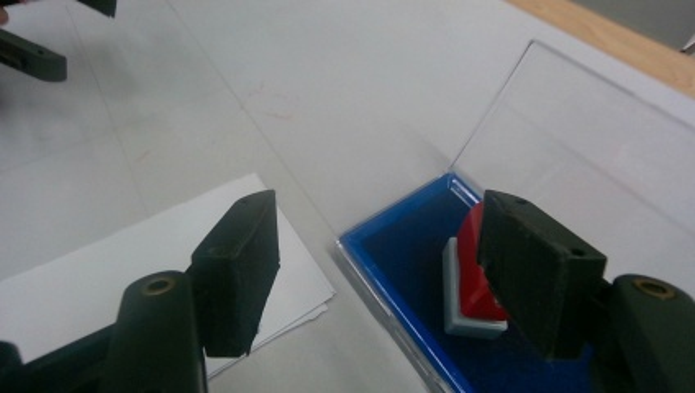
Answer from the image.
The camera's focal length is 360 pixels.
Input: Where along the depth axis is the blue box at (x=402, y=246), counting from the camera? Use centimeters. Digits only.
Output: 19.1
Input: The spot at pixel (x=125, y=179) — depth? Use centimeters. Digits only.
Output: 24.0
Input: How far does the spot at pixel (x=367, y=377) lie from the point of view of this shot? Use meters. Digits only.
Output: 0.168
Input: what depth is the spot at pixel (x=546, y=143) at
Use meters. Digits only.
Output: 0.206
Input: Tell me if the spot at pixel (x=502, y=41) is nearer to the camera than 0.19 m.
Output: no
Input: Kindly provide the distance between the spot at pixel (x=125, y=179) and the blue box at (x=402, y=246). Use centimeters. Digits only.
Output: 19.1
